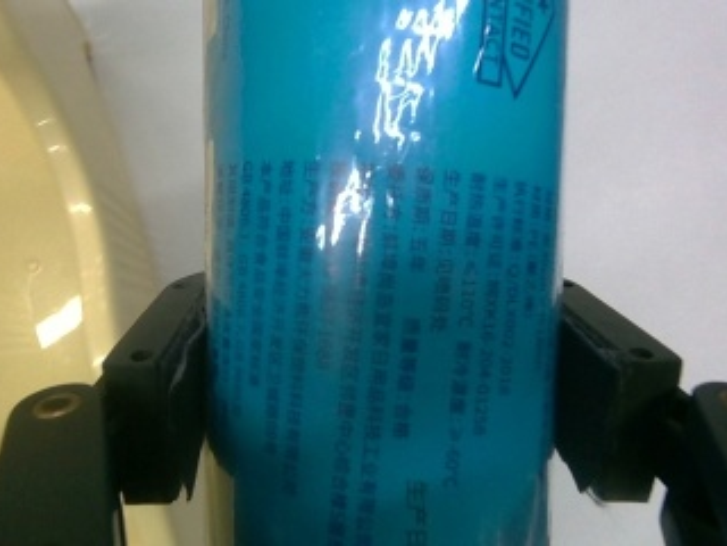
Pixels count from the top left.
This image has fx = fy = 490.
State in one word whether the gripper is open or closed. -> Open
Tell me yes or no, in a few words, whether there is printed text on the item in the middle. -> Yes, there is printed text.
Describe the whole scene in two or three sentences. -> A shiny blue, roll-like item wrapped in clear plastic and printed with dark Chinese characters sits between two black gripper fingers. A glossy pale yellow object with a curved edge is on the left. The background is a plain whitish-grey surface.
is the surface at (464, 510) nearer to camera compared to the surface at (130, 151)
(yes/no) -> Yes
